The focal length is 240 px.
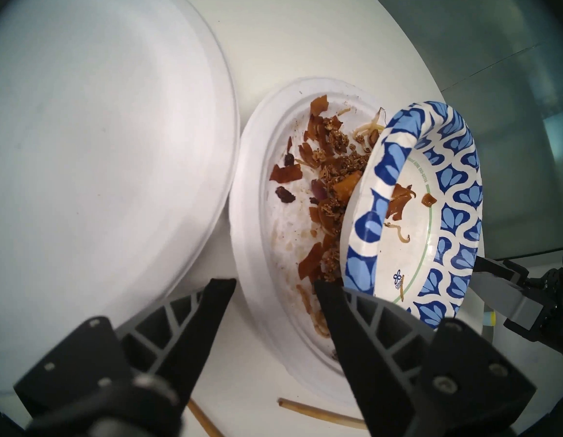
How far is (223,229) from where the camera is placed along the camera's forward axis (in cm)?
13.1

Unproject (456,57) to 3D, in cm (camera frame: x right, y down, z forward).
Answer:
(48.4, -44.2, 54.4)

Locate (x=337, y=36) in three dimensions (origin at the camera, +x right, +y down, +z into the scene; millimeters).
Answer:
(68, -219, 260)

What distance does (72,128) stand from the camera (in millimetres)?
95

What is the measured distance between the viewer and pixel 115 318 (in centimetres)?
8.3

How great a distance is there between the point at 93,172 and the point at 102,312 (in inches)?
2.50

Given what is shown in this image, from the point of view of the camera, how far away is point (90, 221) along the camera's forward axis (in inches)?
3.69

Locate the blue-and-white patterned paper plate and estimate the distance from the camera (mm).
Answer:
[414,218], 196 mm

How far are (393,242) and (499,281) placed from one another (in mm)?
107

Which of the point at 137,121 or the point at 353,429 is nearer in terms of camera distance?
the point at 137,121

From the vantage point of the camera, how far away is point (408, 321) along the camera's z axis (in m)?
0.07

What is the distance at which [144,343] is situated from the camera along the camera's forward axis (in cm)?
6.2

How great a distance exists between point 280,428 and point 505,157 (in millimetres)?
1091

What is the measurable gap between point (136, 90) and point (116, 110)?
0.02 meters

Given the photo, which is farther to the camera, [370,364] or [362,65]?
[362,65]

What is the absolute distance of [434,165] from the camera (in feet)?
0.60

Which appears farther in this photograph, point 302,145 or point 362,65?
point 362,65

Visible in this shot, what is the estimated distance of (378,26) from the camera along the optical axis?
361mm
